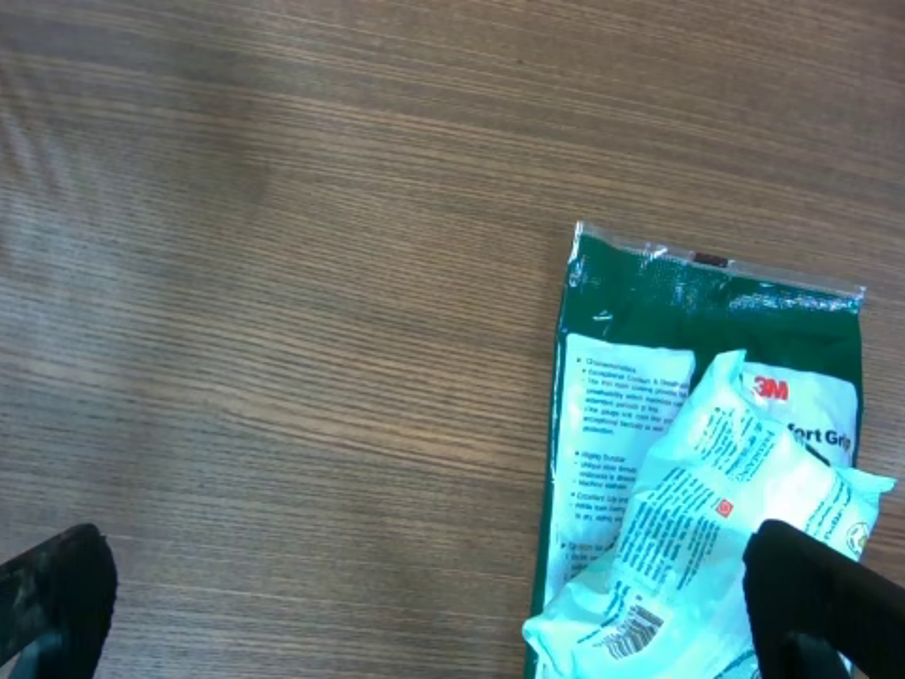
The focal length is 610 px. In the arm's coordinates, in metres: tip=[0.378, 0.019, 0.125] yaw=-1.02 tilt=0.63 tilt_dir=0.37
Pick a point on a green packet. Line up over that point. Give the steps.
Green packet: pixel (668, 304)
Where the gripper would land: (382, 491)
Error right in the image ≈ 0.114 m
Error up in the image ≈ 0.075 m
Image right, in the arm's axes = (cos(yaw), sin(yaw)) = (cos(-1.02), sin(-1.02)) = (0.523, -0.852)
Image up, in the arm's axes = (-sin(yaw), cos(yaw)) = (0.852, 0.523)
Move = error right · image right + error up · image up = 0.114 · (0.523, -0.852) + 0.075 · (0.852, 0.523) = (0.124, -0.058) m
Goal = tip + move = (0.378, 0.019) + (0.124, -0.058) = (0.502, -0.039) m
Distance to move = √(0.124² + (-0.058)²) = 0.137 m
Lined up before the move (within 0.02 m)? 0.137 ≥ 0.02, so no
